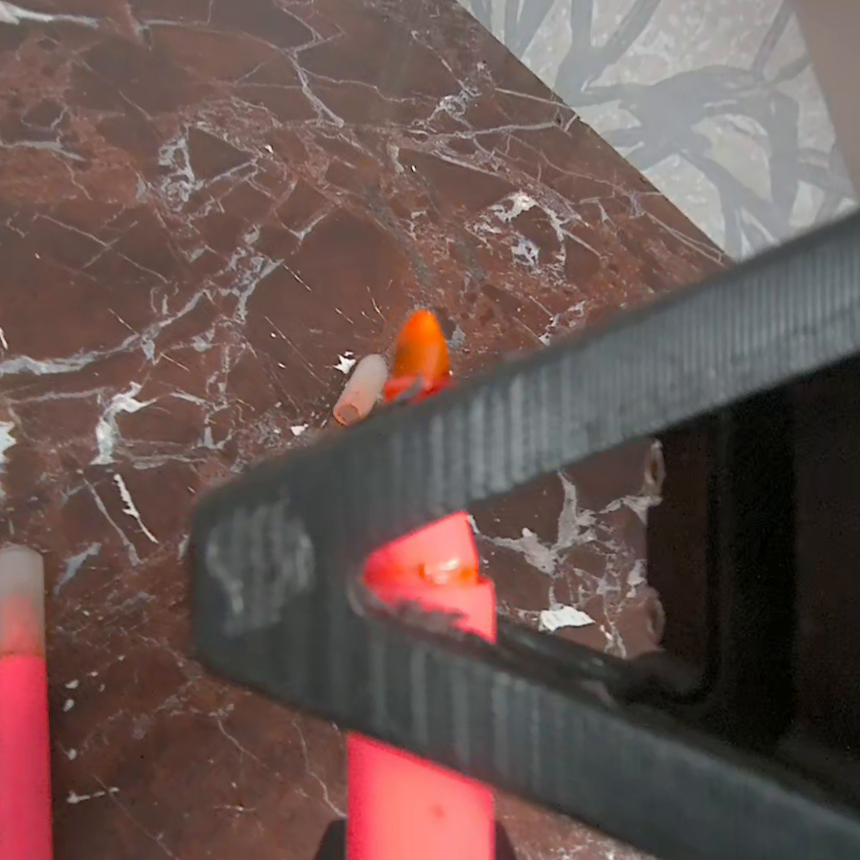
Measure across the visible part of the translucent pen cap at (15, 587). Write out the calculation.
Actual span ≈ 3.4 cm
Endpoints: (15, 545), (17, 653)
Span in pixels = √((17 − 15)² + (653 − 545)²) = 108 px
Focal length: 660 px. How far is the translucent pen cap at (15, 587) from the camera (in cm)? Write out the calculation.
Distance from the camera = focal length × actual span / span in pixels = 660 × 3.4 / 108 = 20.8 cm
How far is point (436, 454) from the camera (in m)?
0.056
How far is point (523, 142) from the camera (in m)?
0.540
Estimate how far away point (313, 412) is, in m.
0.309
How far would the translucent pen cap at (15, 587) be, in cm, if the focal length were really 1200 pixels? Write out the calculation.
Distance from the camera = focal length × actual span / span in pixels = 1200 × 3.4 / 108 = 37.8 cm
